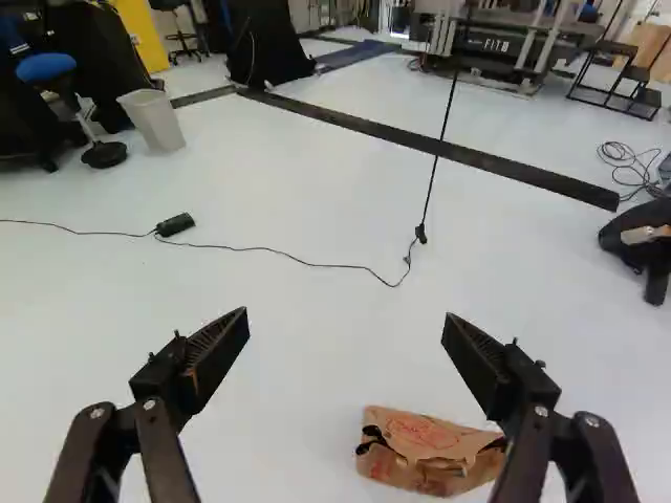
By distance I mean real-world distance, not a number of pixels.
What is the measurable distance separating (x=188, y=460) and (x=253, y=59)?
3647 mm

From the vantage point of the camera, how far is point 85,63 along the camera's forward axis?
1.872 metres

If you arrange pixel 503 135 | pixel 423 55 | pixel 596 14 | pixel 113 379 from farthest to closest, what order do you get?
1. pixel 596 14
2. pixel 423 55
3. pixel 503 135
4. pixel 113 379

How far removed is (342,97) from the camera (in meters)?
2.930

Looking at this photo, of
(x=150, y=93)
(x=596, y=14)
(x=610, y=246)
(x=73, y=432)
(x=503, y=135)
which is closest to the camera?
(x=73, y=432)

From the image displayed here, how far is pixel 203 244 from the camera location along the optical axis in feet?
4.426

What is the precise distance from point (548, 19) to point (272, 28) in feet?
11.690

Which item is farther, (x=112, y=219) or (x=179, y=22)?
(x=179, y=22)

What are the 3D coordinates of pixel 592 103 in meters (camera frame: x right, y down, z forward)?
(3.122, -1.982, 3.023)

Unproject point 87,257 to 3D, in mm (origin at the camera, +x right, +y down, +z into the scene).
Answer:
(-1330, -21, 1280)

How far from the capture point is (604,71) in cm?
405.5

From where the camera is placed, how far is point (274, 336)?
1016 mm

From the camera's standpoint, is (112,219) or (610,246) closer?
(610,246)

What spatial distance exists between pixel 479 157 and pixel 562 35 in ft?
8.715

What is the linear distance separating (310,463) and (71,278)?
4.600ft

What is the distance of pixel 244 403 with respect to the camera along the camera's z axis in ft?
2.806

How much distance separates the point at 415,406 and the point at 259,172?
174.1 cm

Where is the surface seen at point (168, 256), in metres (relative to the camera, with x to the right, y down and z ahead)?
(-0.906, -0.027, 1.291)

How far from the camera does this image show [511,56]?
3.246 metres

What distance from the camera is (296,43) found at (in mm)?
3198

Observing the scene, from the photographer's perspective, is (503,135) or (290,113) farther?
(290,113)

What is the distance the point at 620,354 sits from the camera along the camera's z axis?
3.154 ft

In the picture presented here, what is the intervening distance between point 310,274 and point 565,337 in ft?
3.696
